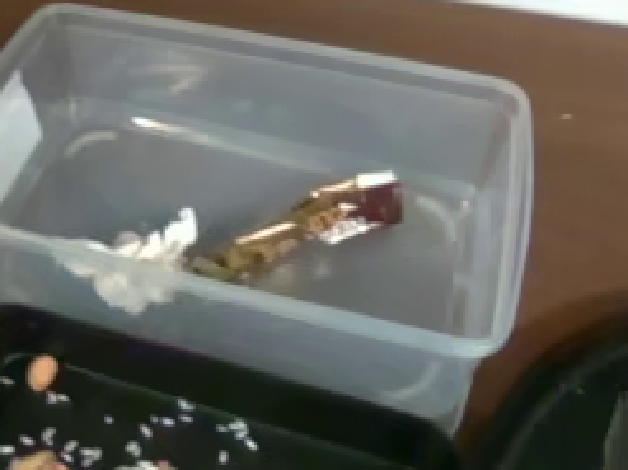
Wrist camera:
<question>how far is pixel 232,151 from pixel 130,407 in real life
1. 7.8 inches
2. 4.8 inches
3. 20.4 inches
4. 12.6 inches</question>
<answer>1</answer>
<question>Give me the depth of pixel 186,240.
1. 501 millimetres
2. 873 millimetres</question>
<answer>1</answer>
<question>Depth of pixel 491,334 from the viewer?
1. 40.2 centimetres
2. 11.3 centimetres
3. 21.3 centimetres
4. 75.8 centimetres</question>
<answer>1</answer>
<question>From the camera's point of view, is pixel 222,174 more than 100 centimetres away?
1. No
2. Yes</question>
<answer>1</answer>
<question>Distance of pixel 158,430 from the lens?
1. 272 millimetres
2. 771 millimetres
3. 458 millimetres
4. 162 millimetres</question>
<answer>3</answer>
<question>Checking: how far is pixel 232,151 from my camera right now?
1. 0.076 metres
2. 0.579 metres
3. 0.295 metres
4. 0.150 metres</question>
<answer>2</answer>
